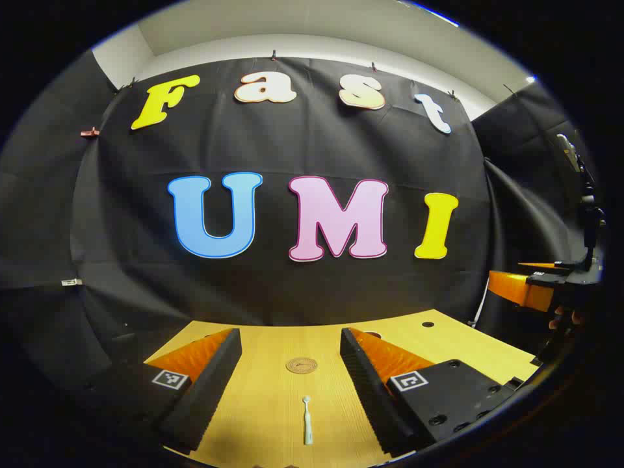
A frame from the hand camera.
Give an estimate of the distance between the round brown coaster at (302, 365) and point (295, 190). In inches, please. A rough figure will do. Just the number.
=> 24
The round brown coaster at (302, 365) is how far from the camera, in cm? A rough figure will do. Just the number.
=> 48
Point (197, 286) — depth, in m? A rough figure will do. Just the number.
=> 0.65
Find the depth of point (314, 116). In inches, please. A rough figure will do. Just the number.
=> 27
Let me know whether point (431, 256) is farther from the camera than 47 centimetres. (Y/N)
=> Y
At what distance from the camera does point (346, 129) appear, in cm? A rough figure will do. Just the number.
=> 70
